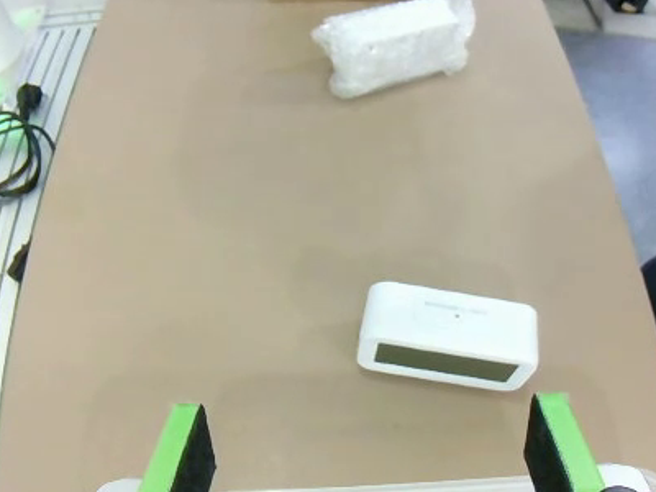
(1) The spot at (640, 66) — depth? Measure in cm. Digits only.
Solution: 203.4
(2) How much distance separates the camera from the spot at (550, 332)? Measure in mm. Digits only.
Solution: 502
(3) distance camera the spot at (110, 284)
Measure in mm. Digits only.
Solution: 518
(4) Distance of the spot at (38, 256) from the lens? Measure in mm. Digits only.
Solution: 531
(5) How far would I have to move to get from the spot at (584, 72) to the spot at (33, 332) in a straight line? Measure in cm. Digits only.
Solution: 204.5
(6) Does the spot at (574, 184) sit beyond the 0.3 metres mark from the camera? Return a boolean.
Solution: True
